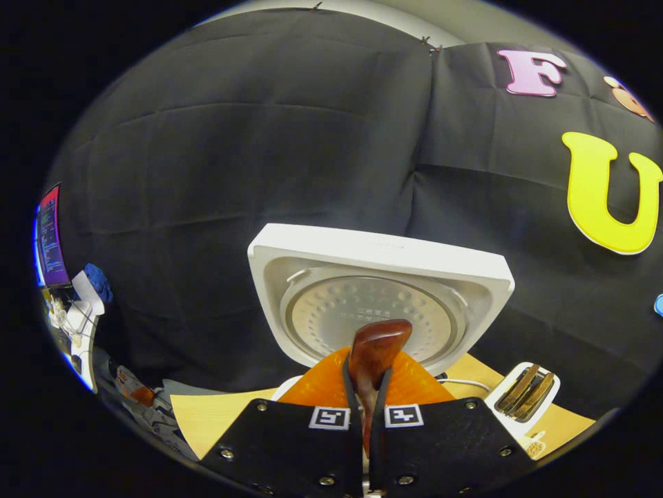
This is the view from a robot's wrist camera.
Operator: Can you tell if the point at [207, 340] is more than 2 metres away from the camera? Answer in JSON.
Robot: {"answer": false}
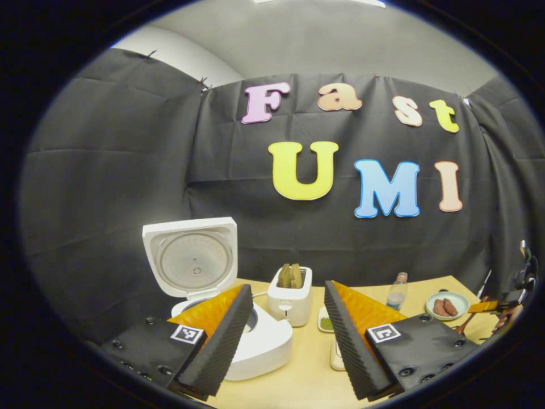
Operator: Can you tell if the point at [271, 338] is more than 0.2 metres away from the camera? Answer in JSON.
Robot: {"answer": true}
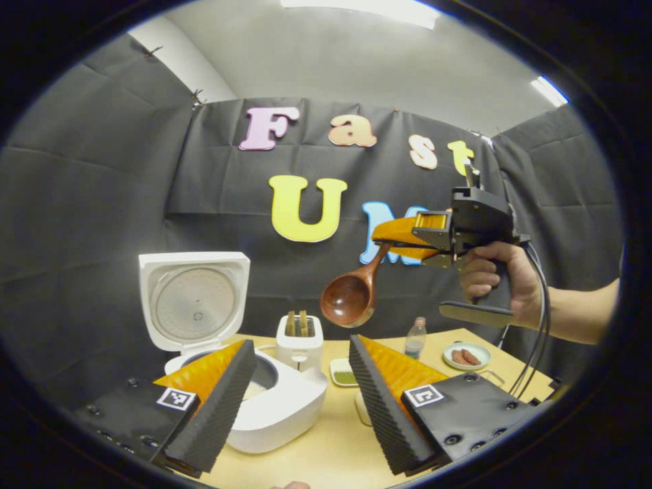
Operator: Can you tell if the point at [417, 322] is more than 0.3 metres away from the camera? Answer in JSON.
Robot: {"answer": true}
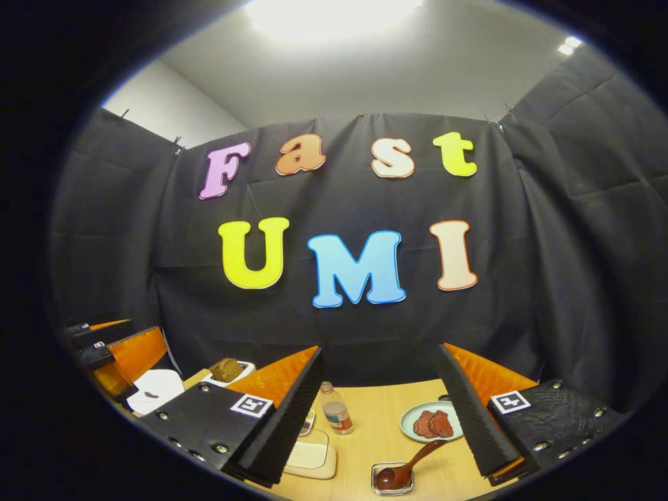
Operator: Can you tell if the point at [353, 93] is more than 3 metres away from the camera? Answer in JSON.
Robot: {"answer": false}
